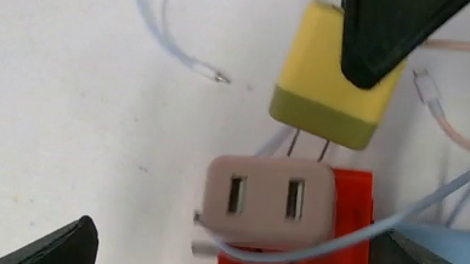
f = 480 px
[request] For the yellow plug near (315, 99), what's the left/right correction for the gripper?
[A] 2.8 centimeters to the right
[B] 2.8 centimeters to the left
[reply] A
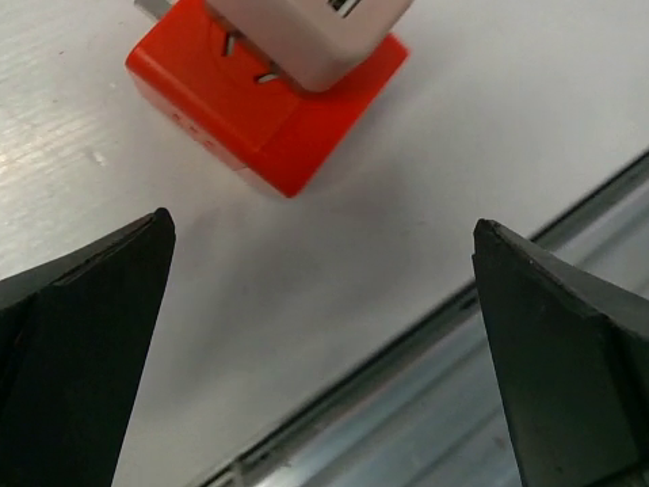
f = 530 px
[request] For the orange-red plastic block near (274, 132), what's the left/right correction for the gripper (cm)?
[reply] 1.3 centimeters to the left.
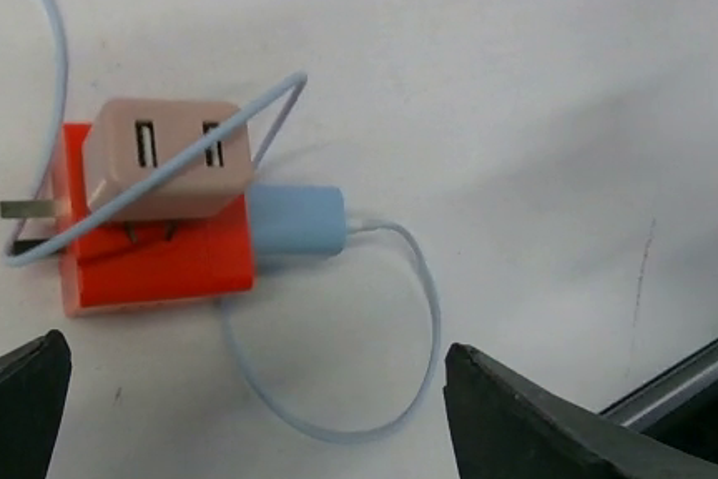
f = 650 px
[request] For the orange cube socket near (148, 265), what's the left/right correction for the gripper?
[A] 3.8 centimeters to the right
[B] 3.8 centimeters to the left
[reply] B
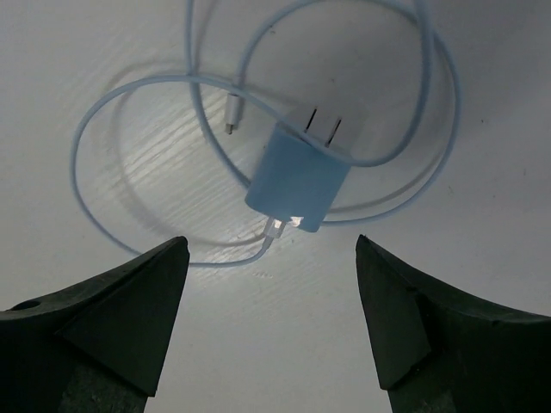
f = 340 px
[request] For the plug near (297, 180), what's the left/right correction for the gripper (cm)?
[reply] 1.2 centimeters to the right.
